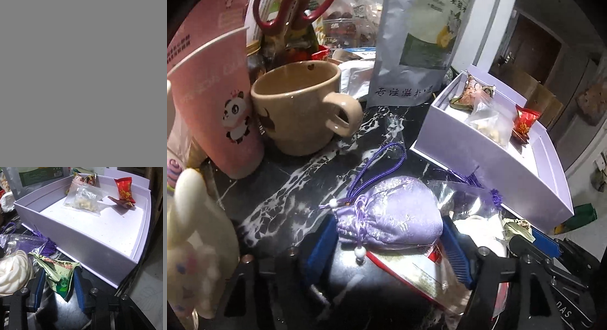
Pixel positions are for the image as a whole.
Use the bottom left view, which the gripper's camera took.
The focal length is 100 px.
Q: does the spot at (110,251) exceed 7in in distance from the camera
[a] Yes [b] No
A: b
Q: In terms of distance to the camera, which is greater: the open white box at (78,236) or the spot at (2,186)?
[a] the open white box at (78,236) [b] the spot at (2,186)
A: b
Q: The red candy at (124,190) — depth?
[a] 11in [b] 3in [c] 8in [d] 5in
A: c
